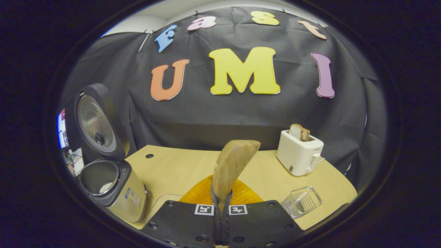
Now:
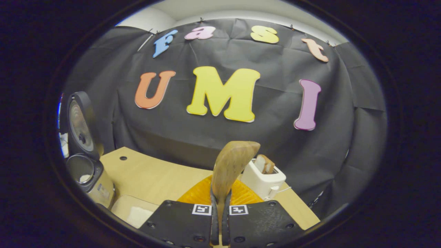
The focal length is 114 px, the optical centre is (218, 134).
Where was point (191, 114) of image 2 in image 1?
[216, 95]
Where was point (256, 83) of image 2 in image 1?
[273, 58]
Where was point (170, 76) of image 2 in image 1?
[184, 64]
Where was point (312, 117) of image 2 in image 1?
[330, 85]
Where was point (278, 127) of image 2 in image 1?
[304, 98]
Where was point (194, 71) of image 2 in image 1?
[210, 55]
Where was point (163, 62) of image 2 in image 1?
[172, 54]
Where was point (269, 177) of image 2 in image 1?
[309, 144]
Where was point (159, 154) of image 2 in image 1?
[188, 143]
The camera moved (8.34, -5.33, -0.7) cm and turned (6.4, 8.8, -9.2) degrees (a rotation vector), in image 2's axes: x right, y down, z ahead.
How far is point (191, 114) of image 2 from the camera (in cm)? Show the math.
Match in image 1: (216, 95)
Lens distortion: too large to triangulate
Depth by eye ~ 59.5 cm
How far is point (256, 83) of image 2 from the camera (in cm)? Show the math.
Match in image 1: (273, 58)
Lens distortion: too large to triangulate
Depth by eye ~ 50.8 cm
